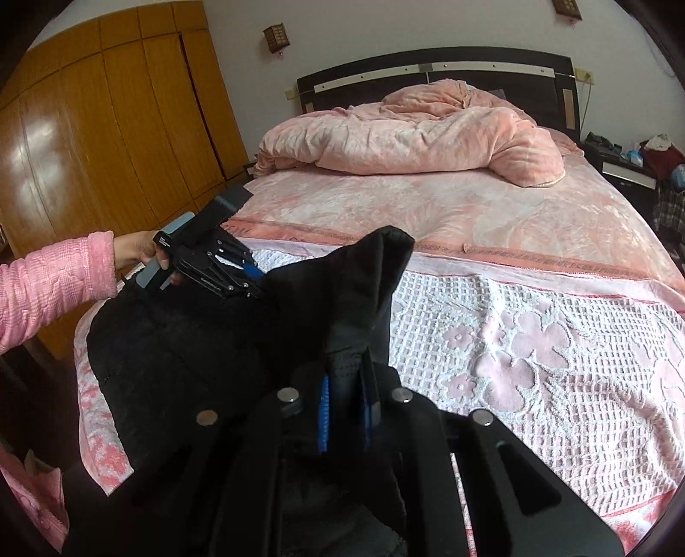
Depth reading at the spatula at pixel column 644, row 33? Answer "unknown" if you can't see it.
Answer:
unknown
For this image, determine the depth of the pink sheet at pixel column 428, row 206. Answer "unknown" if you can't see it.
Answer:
2.0 ft
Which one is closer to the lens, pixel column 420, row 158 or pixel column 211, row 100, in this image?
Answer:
Pixel column 420, row 158
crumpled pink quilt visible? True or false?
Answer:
True
